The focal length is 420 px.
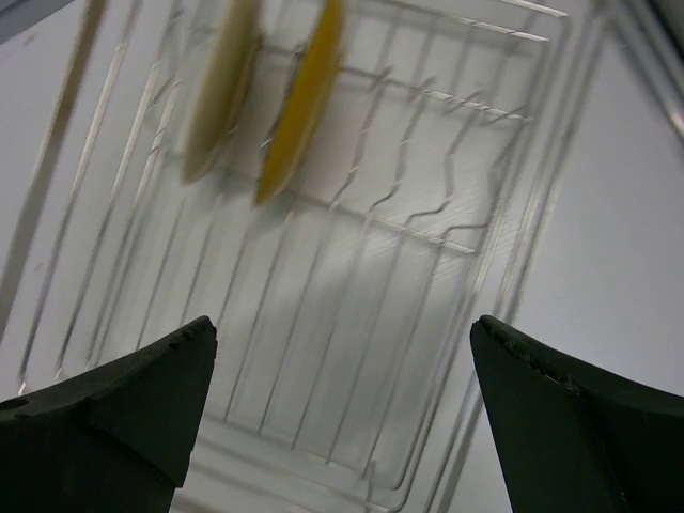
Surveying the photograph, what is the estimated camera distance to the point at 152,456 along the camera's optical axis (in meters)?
0.099

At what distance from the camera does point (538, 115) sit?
33.6cm

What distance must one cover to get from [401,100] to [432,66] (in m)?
0.038

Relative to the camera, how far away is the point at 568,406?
3.31 inches

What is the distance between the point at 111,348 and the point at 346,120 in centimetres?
28.6

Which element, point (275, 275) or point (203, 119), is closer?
point (203, 119)

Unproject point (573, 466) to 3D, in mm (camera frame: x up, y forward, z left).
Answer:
(-41, 83, -45)

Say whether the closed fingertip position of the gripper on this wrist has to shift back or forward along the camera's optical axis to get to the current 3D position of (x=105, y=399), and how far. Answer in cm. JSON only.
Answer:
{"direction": "back", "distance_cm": 6.8}

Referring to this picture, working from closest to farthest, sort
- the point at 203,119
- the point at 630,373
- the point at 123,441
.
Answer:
the point at 123,441
the point at 203,119
the point at 630,373

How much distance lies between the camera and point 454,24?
345 mm

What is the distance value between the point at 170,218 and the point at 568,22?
36.9 cm

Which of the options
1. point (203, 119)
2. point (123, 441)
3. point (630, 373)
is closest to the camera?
point (123, 441)

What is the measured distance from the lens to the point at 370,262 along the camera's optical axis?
347mm

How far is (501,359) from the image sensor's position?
12.0cm

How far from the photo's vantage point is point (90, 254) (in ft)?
1.224

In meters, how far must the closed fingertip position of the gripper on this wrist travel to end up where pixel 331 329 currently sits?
0.204

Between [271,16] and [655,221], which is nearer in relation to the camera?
[655,221]

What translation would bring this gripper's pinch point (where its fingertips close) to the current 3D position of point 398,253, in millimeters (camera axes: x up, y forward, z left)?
(28, 196, -44)

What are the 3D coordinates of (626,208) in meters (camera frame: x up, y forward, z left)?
(0.040, 0.327, -0.220)

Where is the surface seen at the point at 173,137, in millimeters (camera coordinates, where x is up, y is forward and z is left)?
(107, 368, 153)

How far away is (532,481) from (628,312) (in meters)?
0.284

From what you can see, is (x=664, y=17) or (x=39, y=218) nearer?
(x=664, y=17)

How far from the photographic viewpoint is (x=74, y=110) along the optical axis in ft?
1.246

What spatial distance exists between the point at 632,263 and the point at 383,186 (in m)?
0.205

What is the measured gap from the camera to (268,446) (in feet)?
1.155

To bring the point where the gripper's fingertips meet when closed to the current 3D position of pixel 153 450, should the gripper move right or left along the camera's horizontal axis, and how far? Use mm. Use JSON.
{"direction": "left", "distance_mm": 44}

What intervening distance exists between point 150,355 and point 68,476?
0.122 feet
